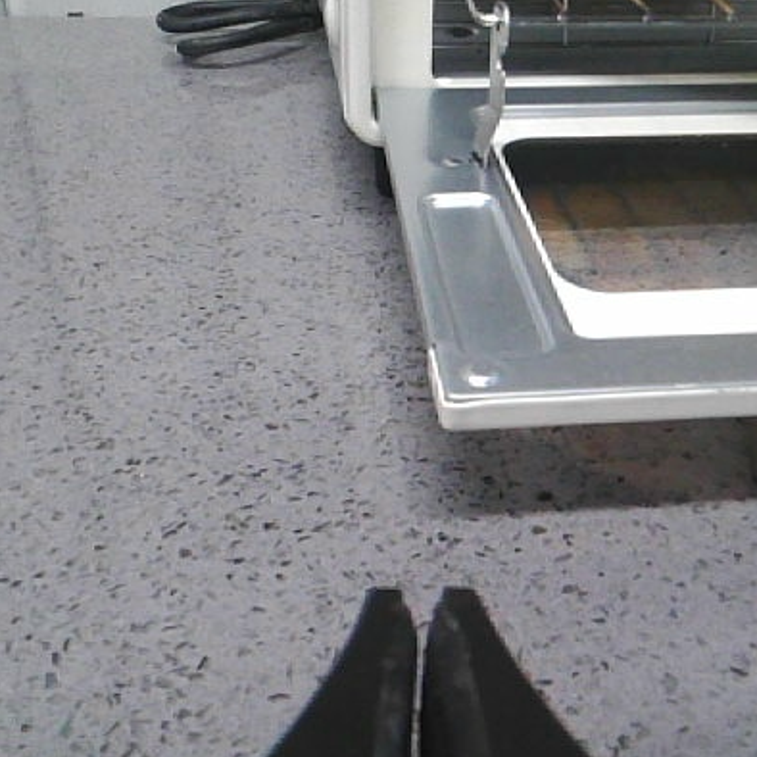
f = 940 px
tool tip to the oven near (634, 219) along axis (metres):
0.218
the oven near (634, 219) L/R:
right
